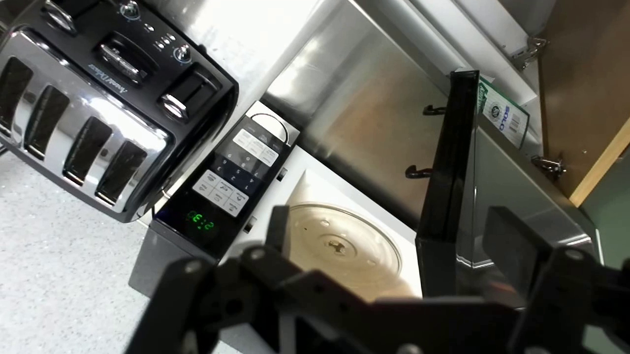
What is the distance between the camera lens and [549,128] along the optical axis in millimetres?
748

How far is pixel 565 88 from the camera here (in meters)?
0.74

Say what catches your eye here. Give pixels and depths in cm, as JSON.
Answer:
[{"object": "hooks", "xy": [418, 172], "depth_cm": 33.1}, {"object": "plate", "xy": [339, 248], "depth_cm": 68.3}]

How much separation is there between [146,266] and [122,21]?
0.36 m

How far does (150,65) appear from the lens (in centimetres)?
50.7

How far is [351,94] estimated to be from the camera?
524 millimetres

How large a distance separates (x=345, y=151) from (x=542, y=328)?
0.53m

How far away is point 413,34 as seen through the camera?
2.293ft

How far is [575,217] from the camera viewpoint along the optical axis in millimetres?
530

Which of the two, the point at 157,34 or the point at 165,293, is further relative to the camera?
the point at 157,34

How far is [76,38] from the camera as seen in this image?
0.47 meters

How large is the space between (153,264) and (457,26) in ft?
2.79

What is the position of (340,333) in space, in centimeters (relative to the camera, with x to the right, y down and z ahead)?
(0.5, 3.3, 7.7)

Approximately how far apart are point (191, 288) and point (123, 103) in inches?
18.26

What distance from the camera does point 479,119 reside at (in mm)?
471

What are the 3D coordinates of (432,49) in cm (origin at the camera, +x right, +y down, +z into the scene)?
(22.4, -25.2, 70.8)

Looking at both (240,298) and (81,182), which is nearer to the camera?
(240,298)
